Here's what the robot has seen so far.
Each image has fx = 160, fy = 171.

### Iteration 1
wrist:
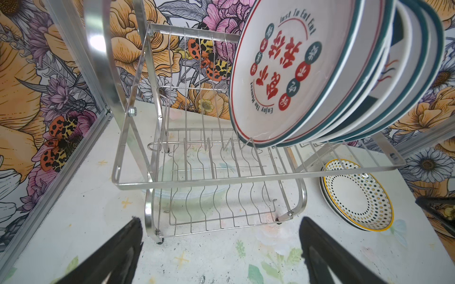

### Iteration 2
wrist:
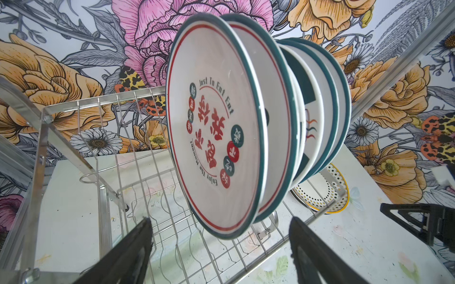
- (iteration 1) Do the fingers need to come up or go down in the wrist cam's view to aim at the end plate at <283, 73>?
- up
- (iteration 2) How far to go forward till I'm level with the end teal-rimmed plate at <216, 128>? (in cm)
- 8.8cm
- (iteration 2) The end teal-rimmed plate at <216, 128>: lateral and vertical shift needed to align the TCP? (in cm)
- left 0.4cm / up 2.3cm
